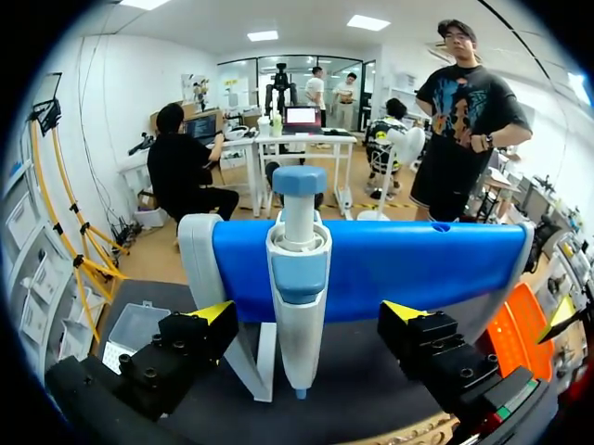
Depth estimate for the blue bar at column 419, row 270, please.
0.106 meters

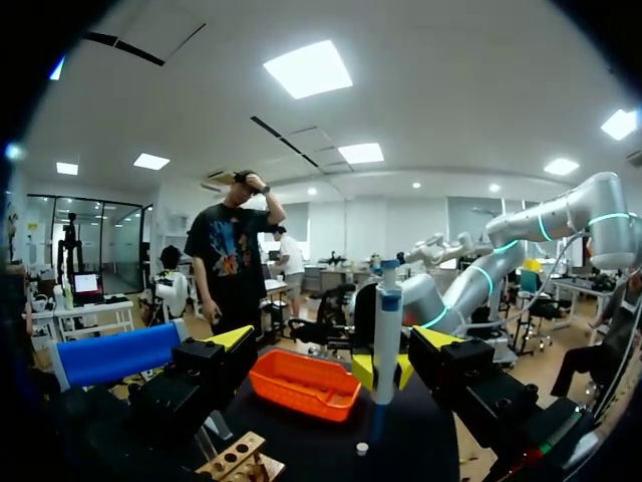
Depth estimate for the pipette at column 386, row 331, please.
0.169 meters

